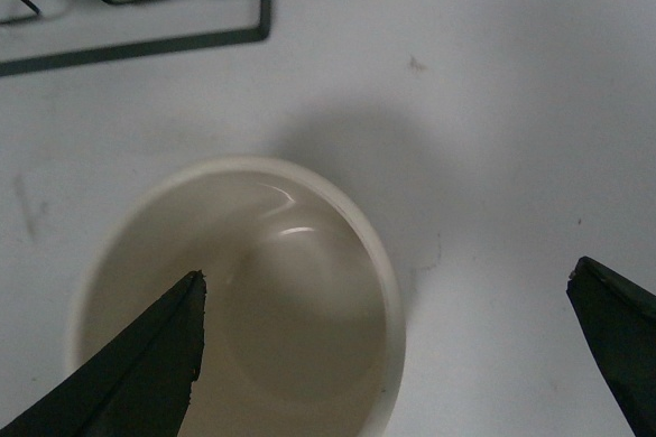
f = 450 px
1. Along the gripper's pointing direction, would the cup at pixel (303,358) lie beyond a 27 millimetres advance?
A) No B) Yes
B) Yes
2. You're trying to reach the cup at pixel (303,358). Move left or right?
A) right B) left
B) left
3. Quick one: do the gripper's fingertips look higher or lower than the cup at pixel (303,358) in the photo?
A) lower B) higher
B) higher
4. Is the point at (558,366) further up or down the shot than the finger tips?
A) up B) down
B) down
